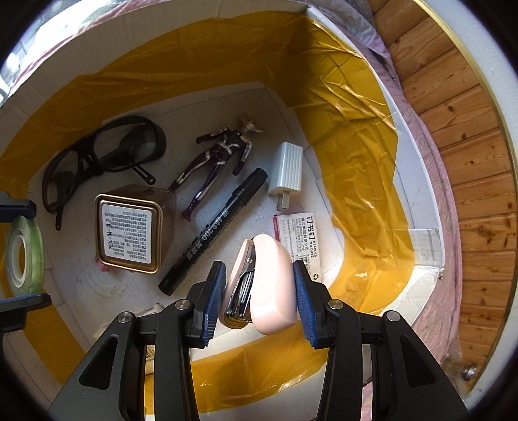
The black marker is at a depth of seven inches.
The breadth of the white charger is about one inch.
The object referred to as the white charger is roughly two inches long.
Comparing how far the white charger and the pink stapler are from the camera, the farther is the white charger.
